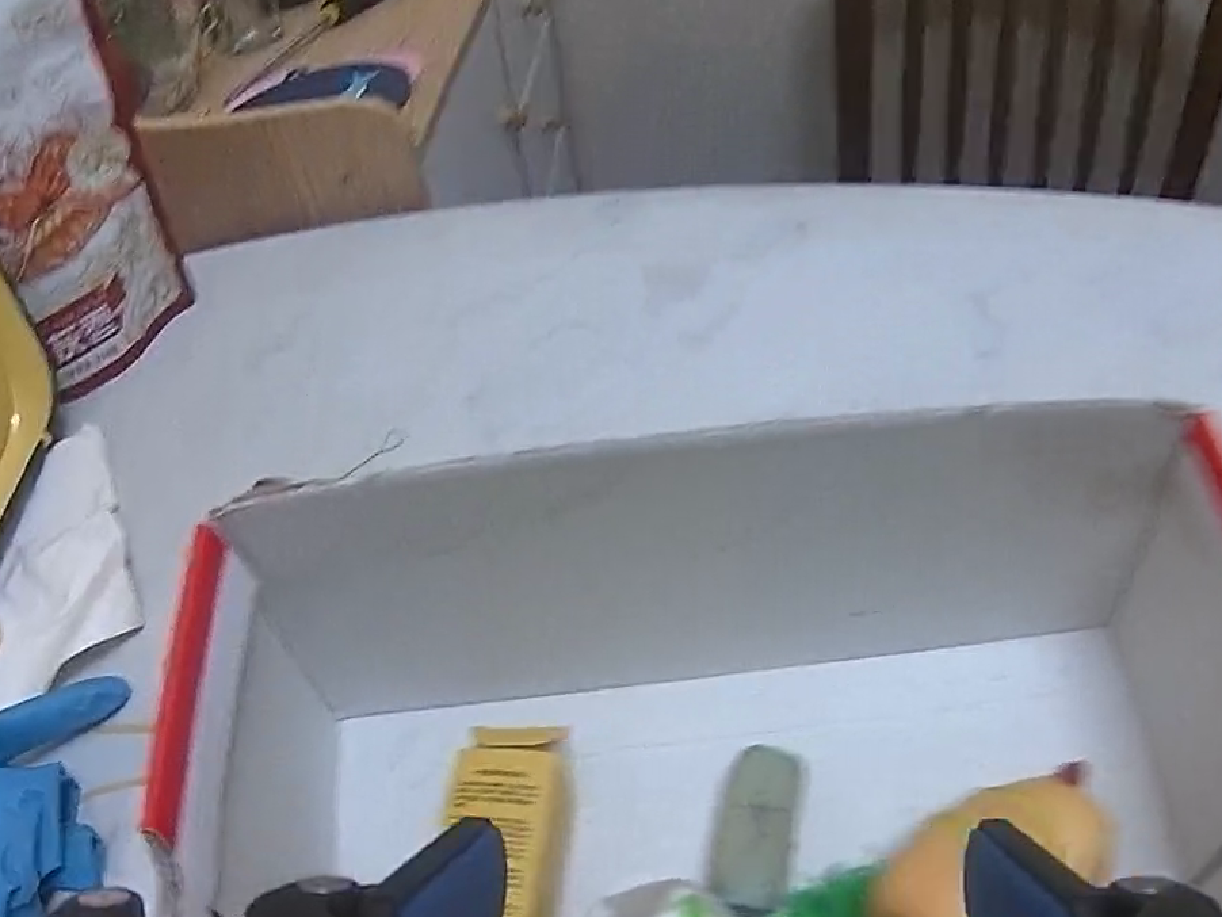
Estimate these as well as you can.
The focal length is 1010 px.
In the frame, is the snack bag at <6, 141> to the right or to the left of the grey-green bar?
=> Left
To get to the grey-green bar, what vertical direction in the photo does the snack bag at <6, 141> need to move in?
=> Down
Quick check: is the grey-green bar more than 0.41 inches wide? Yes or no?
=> Yes
